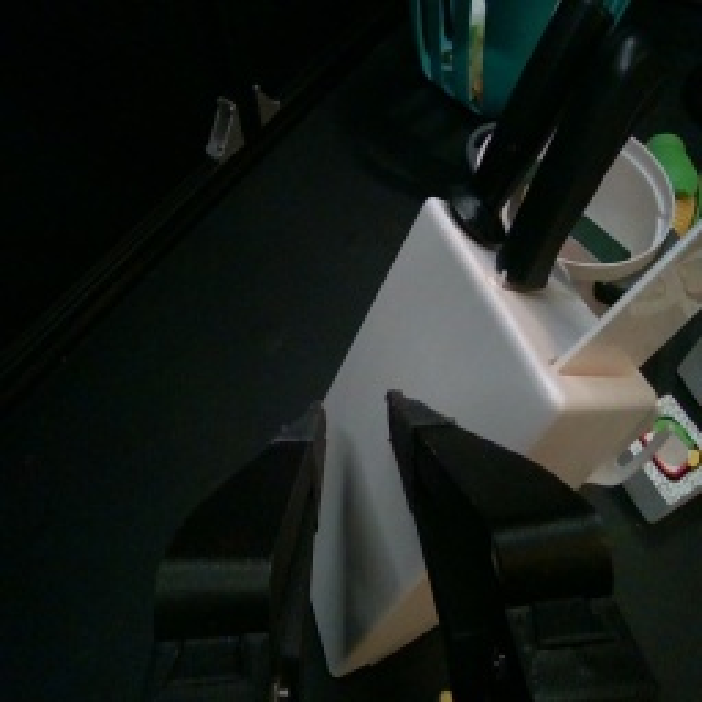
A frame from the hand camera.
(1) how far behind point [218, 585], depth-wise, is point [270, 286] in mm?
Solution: 237 mm
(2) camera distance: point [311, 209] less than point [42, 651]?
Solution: nope
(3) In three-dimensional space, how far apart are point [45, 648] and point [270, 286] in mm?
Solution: 198 mm
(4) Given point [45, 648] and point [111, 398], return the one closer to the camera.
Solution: point [45, 648]
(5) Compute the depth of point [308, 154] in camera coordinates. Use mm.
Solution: 365 mm
